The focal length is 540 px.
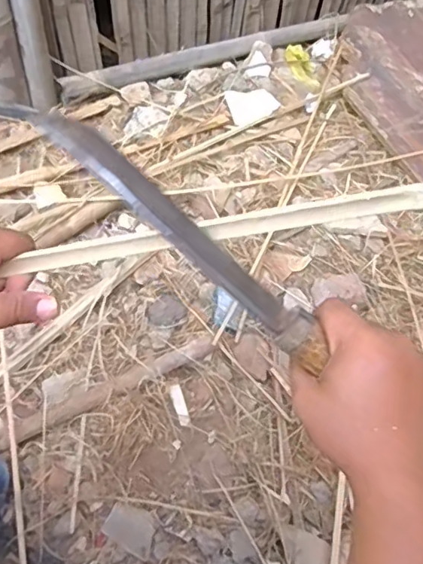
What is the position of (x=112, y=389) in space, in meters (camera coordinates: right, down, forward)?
(-0.145, 0.157, 0.807)

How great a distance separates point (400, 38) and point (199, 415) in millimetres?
1036

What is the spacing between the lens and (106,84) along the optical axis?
3.485 ft

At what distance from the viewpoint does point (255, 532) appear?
0.759 metres

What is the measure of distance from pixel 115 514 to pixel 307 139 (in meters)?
0.781

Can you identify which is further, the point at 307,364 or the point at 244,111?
the point at 244,111

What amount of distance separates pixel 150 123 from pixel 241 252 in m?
0.329

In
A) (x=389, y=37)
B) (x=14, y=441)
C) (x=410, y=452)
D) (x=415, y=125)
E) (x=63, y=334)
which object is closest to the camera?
(x=410, y=452)

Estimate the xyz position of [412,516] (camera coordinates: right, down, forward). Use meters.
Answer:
(0.108, 0.125, 0.296)

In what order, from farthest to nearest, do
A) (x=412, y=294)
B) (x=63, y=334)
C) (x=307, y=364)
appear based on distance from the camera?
(x=412, y=294)
(x=63, y=334)
(x=307, y=364)

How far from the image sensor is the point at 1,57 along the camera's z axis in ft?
3.089

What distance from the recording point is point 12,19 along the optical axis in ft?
2.952

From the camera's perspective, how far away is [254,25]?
121.9 centimetres

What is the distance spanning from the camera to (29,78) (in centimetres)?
101.1

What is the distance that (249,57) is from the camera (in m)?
1.201

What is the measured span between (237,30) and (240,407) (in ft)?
2.803

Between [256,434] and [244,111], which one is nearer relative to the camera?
[256,434]

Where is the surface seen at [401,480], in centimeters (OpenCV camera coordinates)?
(10.7, 11.1, 30.7)

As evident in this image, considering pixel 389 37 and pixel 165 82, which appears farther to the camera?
pixel 389 37

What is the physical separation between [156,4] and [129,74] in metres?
0.151

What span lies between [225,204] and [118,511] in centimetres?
56.0

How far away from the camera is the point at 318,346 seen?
1.184ft

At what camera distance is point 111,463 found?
2.551ft
